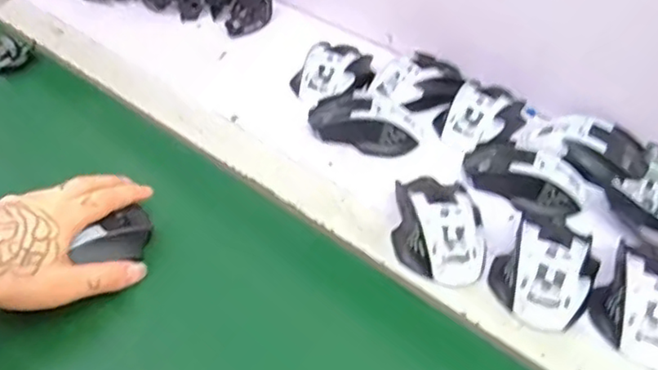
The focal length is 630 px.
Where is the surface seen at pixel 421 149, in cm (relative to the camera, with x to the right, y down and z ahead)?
(9.2, -3.6, 62.5)

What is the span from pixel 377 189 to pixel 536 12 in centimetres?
28.1

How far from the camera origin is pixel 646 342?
448mm

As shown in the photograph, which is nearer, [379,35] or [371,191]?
[371,191]

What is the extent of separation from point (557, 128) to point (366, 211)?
0.222m

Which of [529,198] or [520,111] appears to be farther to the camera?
[520,111]

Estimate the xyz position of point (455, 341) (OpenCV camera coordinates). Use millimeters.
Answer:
(139, 173, 697)

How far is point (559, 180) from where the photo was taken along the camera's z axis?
1.818ft

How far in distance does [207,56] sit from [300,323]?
328mm

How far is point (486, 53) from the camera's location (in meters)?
0.720

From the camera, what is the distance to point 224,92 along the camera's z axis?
2.245 feet

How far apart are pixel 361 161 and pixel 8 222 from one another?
31.0 centimetres

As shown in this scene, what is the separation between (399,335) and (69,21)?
21.94 inches

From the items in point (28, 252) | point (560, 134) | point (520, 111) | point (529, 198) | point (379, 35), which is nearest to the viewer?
point (28, 252)

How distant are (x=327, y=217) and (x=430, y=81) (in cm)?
22.4

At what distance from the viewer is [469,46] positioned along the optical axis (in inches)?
28.67

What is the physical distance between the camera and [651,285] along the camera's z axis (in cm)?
45.8

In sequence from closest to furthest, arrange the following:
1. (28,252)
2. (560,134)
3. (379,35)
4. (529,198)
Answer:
(28,252), (529,198), (560,134), (379,35)

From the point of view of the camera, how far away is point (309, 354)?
716 mm

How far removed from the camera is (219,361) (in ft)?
2.318

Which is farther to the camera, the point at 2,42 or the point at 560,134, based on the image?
the point at 2,42

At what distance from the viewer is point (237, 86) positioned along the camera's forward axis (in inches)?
27.39

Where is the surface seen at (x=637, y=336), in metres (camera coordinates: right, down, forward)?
(0.221, 0.109, 0.449)
